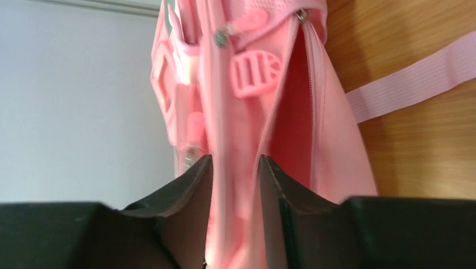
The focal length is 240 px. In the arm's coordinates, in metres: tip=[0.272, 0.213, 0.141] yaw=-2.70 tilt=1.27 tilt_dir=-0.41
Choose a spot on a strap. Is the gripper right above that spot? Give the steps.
Strap: at (445, 69)
Spot straight below the gripper: (368, 148)
Offset right in the picture ≈ 0.053 m
Offset up in the picture ≈ 0.056 m
Picture right, in the arm's axes = (cos(yaw), sin(yaw)) = (cos(-2.70), sin(-2.70)) = (-0.904, -0.427)
Picture up, in the arm's axes = (-sin(yaw), cos(yaw)) = (0.427, -0.904)
Move = offset right * picture right + offset up * picture up = 0.053 * (-0.904, -0.427) + 0.056 * (0.427, -0.904) = (-0.024, -0.073) m
Goal = tip + move = (0.272, 0.213) + (-0.024, -0.073) = (0.248, 0.140) m
Length of the move = sqrt((-0.024)^2 + (-0.073)^2) = 0.077 m
Lined up (within 0.02 m)? 0.077 >= 0.02, so no
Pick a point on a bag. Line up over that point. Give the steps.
Bag: at (253, 100)
Spot straight below the gripper: (368, 148)
Offset right in the picture ≈ 0.012 m, ignoring height (the point only appears left of the landing spot because of the viewpoint)
Offset up in the picture ≈ 0.037 m
Picture right, in the arm's axes = (cos(yaw), sin(yaw)) = (cos(-2.70), sin(-2.70)) = (-0.904, -0.427)
Picture up, in the arm's axes = (-sin(yaw), cos(yaw)) = (0.427, -0.904)
Move = offset right * picture right + offset up * picture up = 0.012 * (-0.904, -0.427) + 0.037 * (0.427, -0.904) = (0.005, -0.039) m
Goal = tip + move = (0.272, 0.213) + (0.005, -0.039) = (0.277, 0.174) m
Length of the move = sqrt(0.005^2 + (-0.039)^2) = 0.039 m
Lined up before the move (within 0.02 m)? 0.039 >= 0.02, so no
